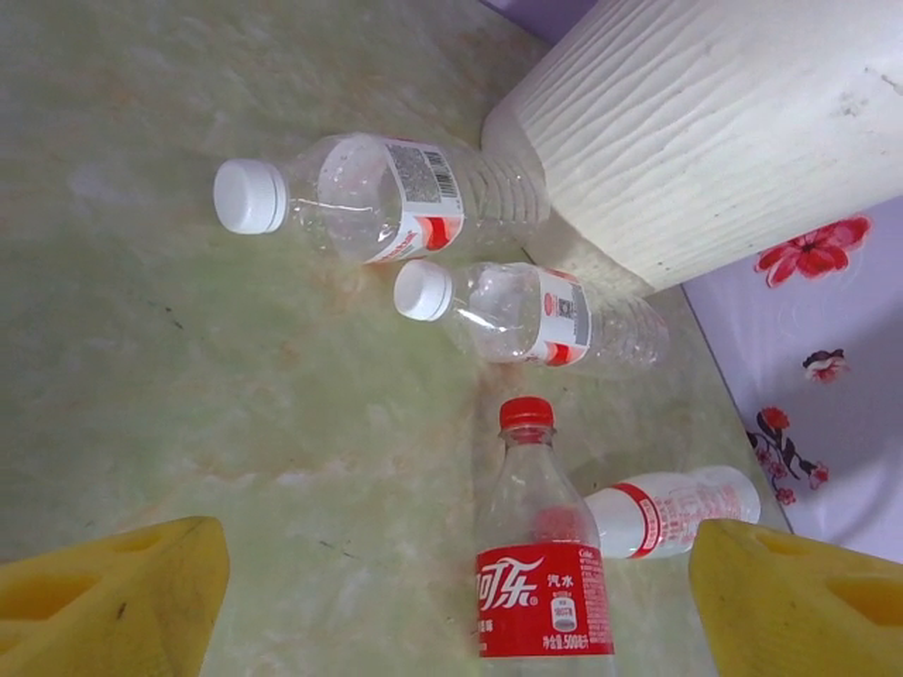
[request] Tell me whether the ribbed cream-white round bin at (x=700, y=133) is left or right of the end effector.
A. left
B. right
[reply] B
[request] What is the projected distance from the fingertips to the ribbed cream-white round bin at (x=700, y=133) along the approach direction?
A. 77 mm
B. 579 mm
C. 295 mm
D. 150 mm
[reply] C
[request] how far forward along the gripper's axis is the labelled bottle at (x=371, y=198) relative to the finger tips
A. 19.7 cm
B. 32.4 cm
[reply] A
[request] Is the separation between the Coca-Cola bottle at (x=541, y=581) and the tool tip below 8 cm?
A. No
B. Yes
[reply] A
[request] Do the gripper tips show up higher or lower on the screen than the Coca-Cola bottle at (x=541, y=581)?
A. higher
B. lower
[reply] A
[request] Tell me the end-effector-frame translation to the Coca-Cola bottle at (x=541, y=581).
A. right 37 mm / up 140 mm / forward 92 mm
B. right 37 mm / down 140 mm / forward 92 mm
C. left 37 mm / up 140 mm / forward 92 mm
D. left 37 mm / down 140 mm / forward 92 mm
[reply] B
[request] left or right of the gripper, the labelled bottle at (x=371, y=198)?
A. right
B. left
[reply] B
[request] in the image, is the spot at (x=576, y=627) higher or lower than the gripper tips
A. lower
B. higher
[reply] A
